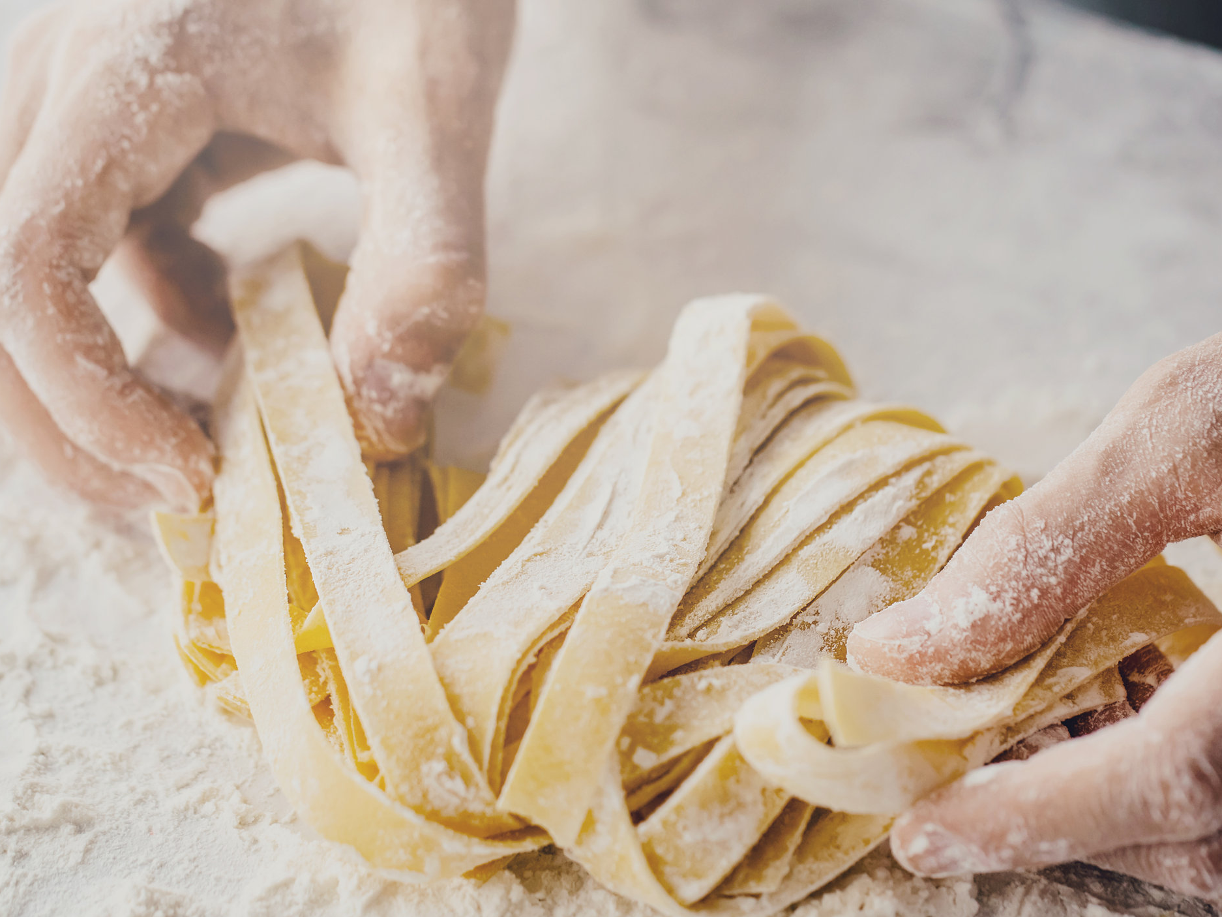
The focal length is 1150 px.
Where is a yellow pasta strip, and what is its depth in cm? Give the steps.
Position in the image: (354, 552)
Endpoints: (255, 267), (457, 826)
Apparent size = sqrt((457 - 255)**2 + (826 - 267)**2) = 594 px
Actual size ~ 10.0 cm
Distance from the camera = focal length * actual size / apparent size = 1150 * 10.0 / 594 = 19.4 cm
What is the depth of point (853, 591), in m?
0.196
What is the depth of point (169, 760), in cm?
20.6
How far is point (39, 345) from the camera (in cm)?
22.4
